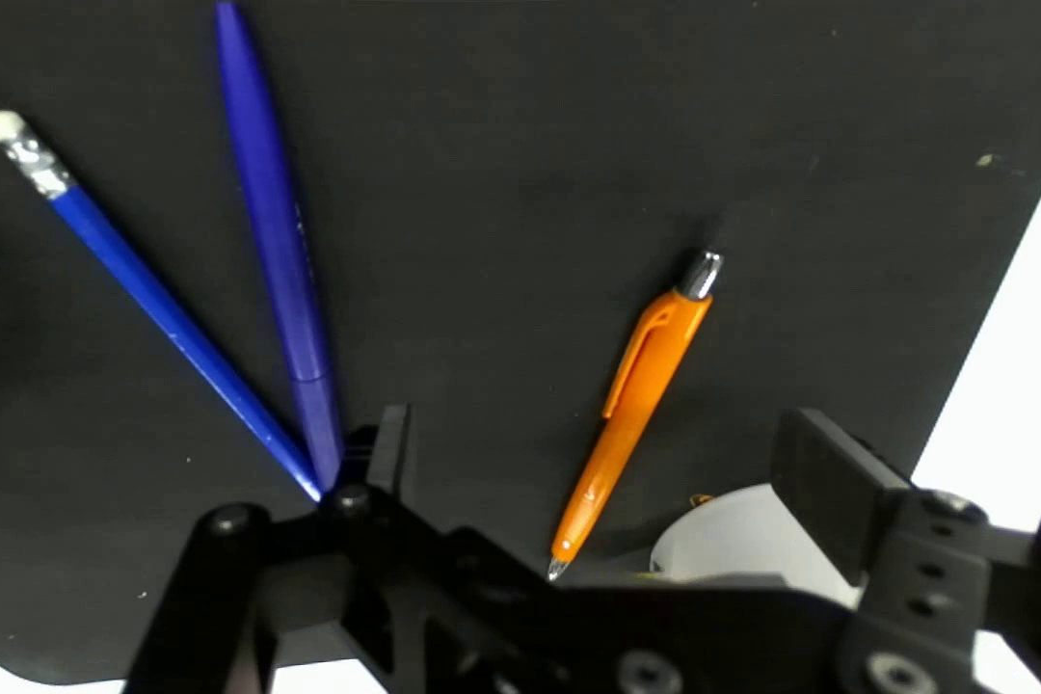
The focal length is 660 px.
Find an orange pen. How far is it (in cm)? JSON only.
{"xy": [635, 406], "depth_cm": 19.1}
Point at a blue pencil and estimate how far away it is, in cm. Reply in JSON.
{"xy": [173, 319], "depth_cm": 16.5}
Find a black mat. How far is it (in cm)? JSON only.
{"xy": [473, 125], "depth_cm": 14.6}
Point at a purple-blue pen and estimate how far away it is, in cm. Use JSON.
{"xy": [270, 211], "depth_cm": 14.6}
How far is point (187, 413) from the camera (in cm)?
19.4
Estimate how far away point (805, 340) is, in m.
0.191
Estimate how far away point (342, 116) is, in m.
0.143
